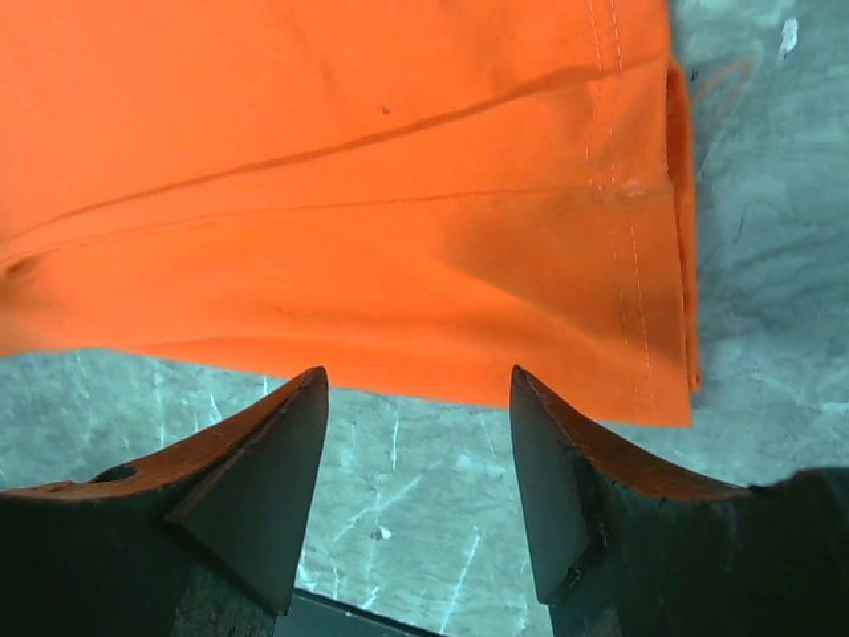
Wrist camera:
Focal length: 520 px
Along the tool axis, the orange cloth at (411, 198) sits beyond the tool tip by 7 cm.
